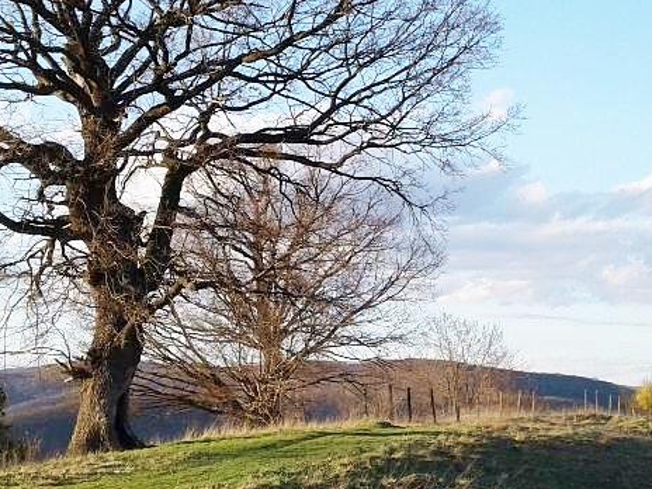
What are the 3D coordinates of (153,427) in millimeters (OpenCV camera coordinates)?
(-10678, 11322, 68265)

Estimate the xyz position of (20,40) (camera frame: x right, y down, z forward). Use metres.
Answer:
(-5.11, -3.42, 18.10)

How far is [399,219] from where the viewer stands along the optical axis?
2110cm

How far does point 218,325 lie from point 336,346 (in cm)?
710

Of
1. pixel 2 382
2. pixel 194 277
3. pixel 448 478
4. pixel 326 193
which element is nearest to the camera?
pixel 448 478

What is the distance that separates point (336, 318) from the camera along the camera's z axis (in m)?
25.5

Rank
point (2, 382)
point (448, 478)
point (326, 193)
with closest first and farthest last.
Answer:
point (448, 478) → point (326, 193) → point (2, 382)

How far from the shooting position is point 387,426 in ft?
64.8

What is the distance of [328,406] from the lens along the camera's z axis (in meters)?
57.0

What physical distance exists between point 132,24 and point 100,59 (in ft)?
2.82

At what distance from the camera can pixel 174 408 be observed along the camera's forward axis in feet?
107

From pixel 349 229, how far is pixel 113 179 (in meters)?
8.10

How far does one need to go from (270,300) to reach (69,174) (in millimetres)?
4128

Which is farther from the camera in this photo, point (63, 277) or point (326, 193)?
point (326, 193)

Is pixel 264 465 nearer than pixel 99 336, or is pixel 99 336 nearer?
pixel 264 465

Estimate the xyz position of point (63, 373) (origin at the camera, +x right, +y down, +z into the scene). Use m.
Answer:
(-4.64, 2.26, 19.45)

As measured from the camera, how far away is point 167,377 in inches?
1255

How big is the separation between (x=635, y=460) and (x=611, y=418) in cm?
579

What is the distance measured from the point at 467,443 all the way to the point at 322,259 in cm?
875

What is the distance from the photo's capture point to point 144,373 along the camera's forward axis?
101 feet

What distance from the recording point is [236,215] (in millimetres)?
20248

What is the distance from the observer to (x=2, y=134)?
17.8 meters

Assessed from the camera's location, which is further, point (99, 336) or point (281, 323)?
point (281, 323)
